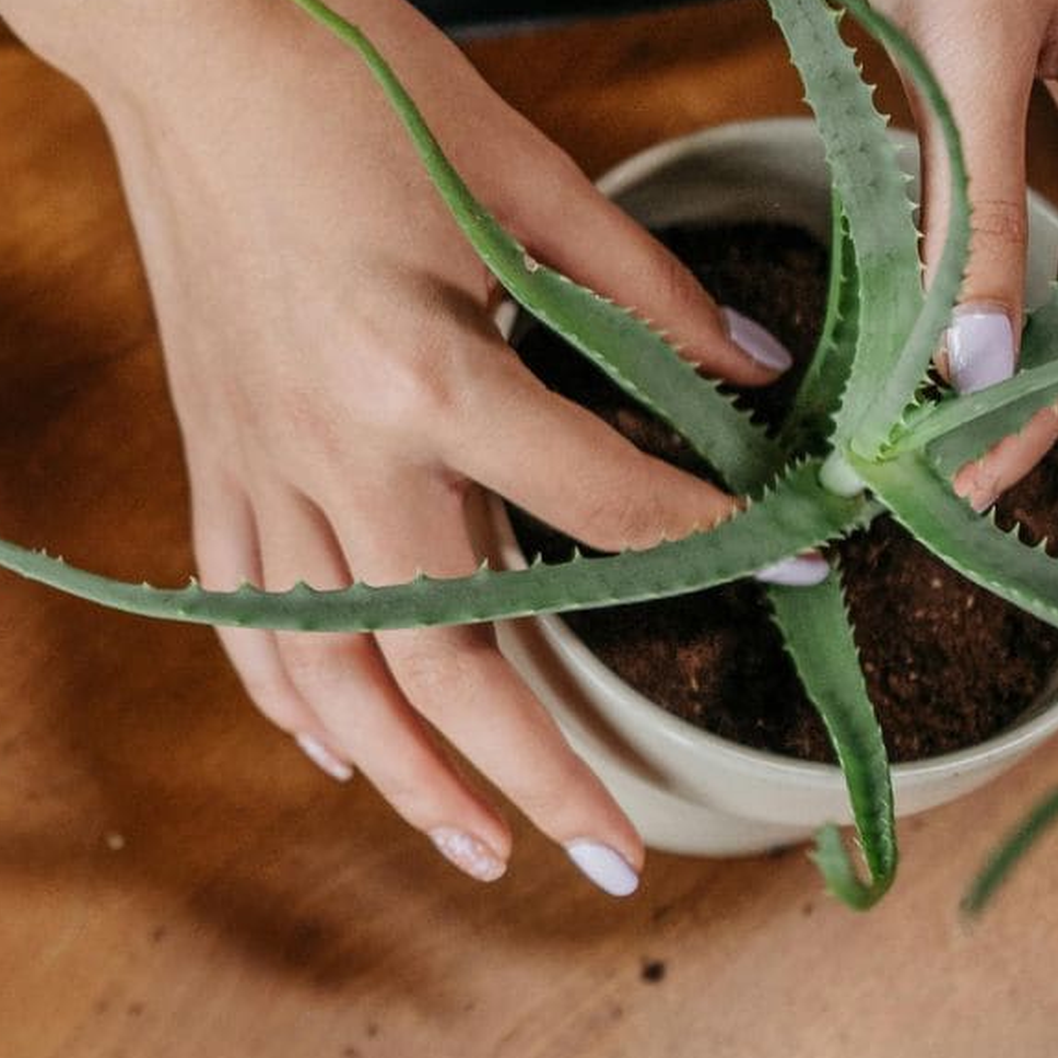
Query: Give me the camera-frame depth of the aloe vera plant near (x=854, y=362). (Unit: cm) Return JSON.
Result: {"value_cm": 46.7}
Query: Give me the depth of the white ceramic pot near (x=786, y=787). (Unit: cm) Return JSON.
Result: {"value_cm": 49.6}
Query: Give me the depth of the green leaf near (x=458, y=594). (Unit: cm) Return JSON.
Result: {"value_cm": 42.0}
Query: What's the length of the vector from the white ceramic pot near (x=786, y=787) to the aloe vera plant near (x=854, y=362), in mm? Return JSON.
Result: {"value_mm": 82}
